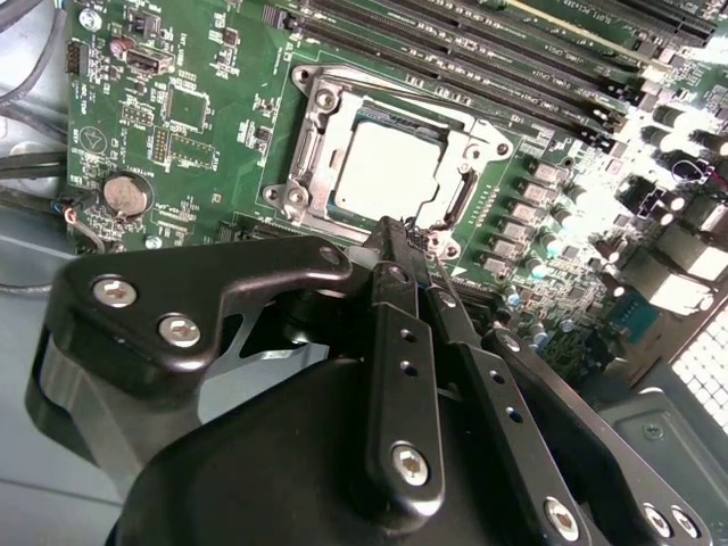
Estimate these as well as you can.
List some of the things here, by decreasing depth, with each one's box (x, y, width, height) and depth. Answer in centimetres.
cylindrical capacitor: [530, 322, 18, 23]; 24.8 cm
cylindrical capacitor: [503, 286, 18, 21]; 23.6 cm
cylindrical capacitor: [599, 272, 27, 26]; 23.1 cm
cylindrical capacitor: [526, 257, 23, 23]; 22.7 cm
black cable: [0, 164, 67, 17]; 22.2 cm
cylindrical capacitor: [594, 241, 26, 23]; 22.1 cm
cylindrical capacitor: [540, 231, 24, 26]; 22.1 cm
cylindrical capacitor: [552, 208, 26, 22]; 21.6 cm
black cable: [0, 105, 67, 38]; 21.4 cm
cylindrical capacitor: [568, 185, 21, 23]; 20.9 cm
cylindrical capacitor: [651, 207, 24, 19]; 20.9 cm
green motherboard: [64, 0, 664, 345]; 20.4 cm
black cable: [0, 283, 52, 13]; 19.9 cm
cylindrical capacitor: [690, 131, 38, 26]; 19.5 cm
cylindrical capacitor: [647, 127, 38, 27]; 19.4 cm
black cable: [0, 9, 66, 98]; 19.2 cm
cylindrical capacitor: [654, 107, 42, 24]; 19.0 cm
black RAM slot: [309, 0, 294, 123]; 18.0 cm
black RAM slot: [300, 19, 284, 120]; 17.9 cm

